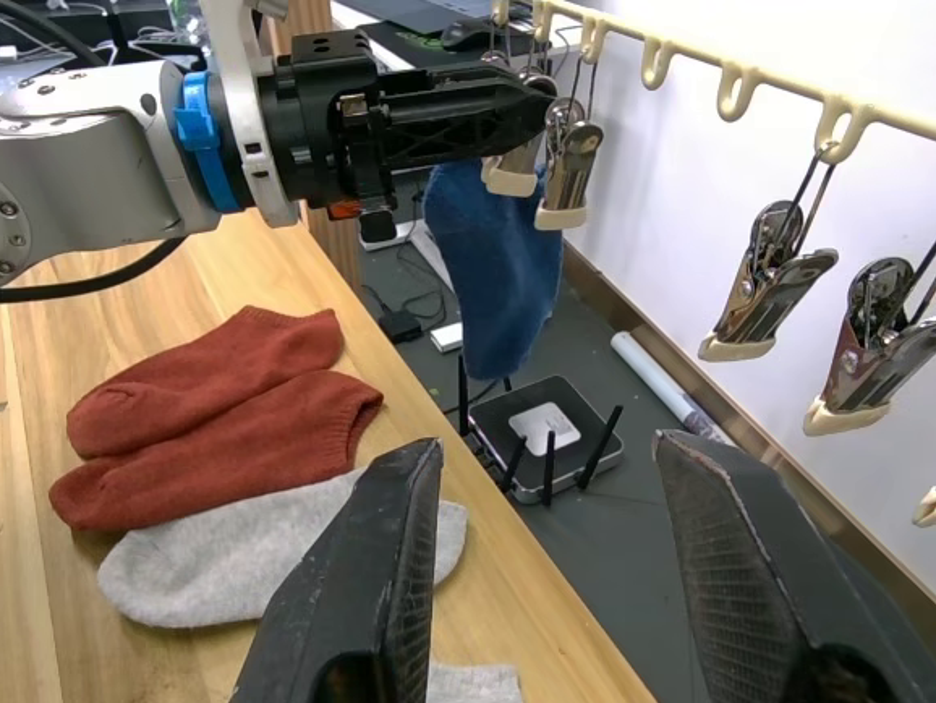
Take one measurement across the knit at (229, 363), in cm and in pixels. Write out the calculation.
Actual size ~ 18.9 cm
Endpoints: (68, 437), (333, 316)
Apparent size = sqrt((333 - 68)**2 + (437 - 316)**2) = 291 px
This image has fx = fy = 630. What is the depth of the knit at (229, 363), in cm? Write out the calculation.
Depth = focal length * actual size / apparent size = 630 * 18.9 / 291 = 40.9 cm
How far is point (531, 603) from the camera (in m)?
0.332
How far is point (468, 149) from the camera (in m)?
0.244
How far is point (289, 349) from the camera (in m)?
0.450
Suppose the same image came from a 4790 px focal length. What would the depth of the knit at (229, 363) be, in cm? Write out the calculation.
Depth = focal length * actual size / apparent size = 4790 * 18.9 / 291 = 311.1 cm
